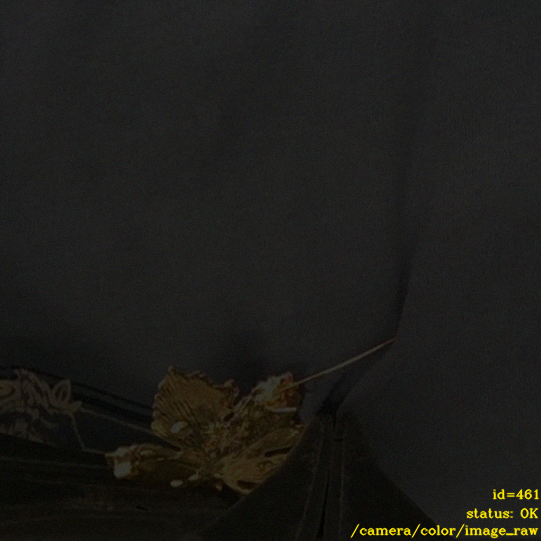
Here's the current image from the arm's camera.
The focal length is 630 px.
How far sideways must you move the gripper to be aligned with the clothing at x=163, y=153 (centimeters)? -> left: 3.7 cm
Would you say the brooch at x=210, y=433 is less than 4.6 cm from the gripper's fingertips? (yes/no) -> yes
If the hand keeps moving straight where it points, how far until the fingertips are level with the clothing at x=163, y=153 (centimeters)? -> 4.0 cm
